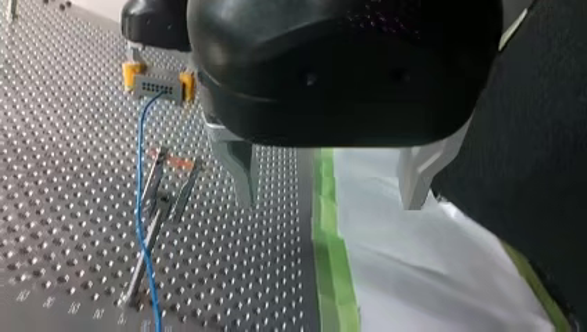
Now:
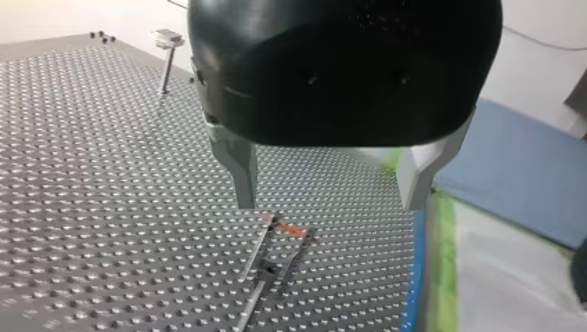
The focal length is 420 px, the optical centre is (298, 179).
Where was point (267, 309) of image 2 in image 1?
[167, 233]
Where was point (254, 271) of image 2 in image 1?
[148, 202]
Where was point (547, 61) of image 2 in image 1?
out of view
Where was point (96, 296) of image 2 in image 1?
out of view
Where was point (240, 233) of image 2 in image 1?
[127, 166]
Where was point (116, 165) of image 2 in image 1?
out of view
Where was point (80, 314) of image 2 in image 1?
out of view
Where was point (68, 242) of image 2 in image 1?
out of view
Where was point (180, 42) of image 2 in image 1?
out of view
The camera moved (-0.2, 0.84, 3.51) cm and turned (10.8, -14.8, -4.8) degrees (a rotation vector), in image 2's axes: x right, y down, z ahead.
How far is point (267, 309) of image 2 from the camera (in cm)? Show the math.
Match in image 1: (167, 233)
Lens distortion: small
Without the rotation = (167, 233) rotated by (-10.8, 14.8, 4.8) degrees = (270, 305)
Shift in y = 305 - 309 = -4 px, too small to triangulate
Estimated depth: about 43.3 cm
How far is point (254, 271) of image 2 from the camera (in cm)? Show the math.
Match in image 1: (148, 202)
Lens distortion: small
Without the rotation = (148, 202) rotated by (-10.8, 14.8, 4.8) degrees = (256, 272)
Shift in x = 256 - 254 = 2 px, too small to triangulate
Estimated depth: about 29.5 cm
